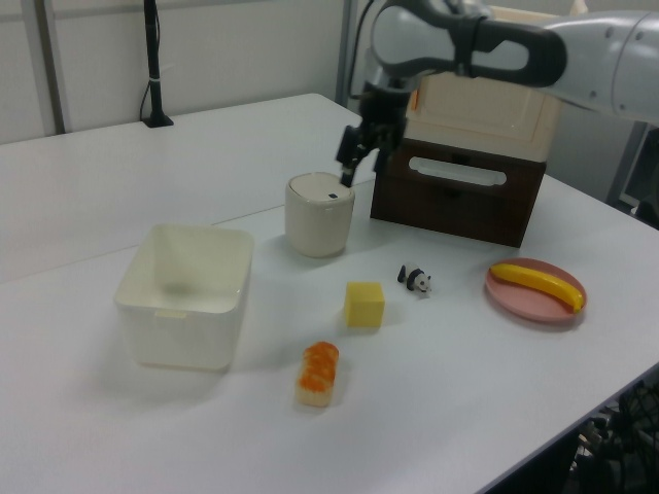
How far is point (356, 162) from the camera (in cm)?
98.4
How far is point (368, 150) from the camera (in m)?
0.983
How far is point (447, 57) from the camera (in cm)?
73.5
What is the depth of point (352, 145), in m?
0.954
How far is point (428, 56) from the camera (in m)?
0.750
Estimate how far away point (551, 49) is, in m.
0.661
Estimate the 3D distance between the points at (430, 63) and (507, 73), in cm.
9.8
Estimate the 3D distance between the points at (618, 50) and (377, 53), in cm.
28.4
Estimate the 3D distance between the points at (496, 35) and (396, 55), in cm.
13.0
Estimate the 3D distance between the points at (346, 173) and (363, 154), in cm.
4.1
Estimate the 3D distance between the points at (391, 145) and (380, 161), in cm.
4.5
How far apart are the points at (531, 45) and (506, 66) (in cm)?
3.5
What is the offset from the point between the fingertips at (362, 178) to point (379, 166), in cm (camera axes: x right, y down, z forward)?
2.9, -2.4, 2.3
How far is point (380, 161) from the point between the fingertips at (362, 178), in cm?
4.8
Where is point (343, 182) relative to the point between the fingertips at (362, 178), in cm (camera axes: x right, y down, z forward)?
-3.4, 1.1, -4.3
